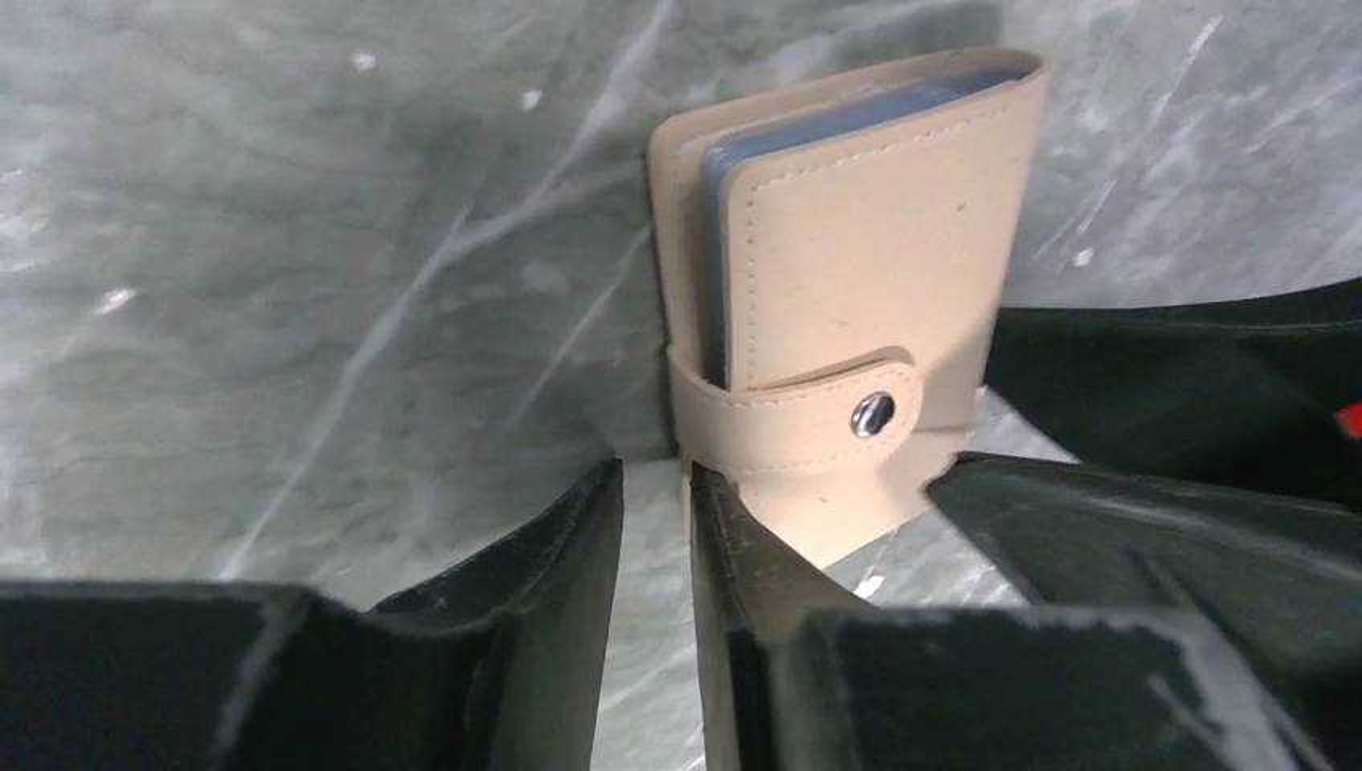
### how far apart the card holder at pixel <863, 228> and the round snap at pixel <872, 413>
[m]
Roughly 0.039 m.

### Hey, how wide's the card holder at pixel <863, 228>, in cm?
About 6.7 cm, judging by the image.

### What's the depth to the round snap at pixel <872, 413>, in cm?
It's 13.4 cm away.

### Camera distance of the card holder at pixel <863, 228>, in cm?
That's 11.1 cm.

